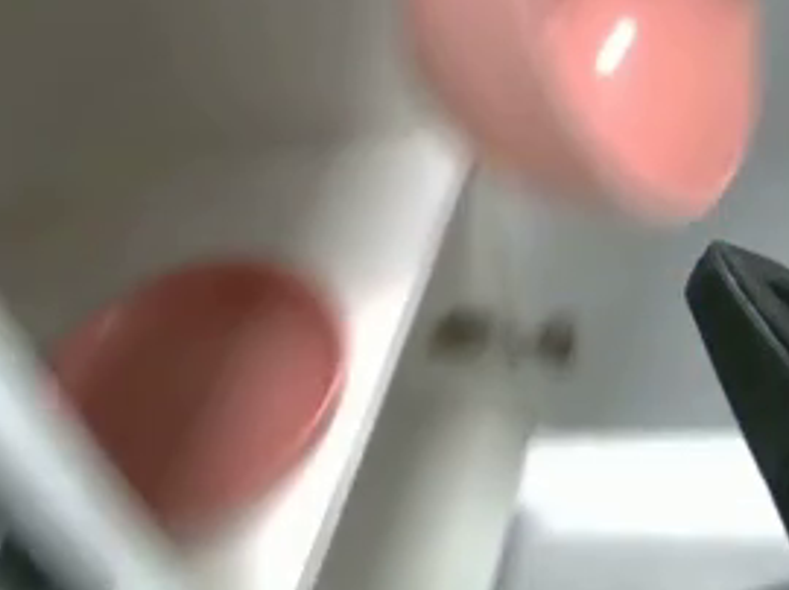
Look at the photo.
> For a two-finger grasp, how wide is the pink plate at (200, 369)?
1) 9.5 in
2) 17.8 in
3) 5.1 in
3
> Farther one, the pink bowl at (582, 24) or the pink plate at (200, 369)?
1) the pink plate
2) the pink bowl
1
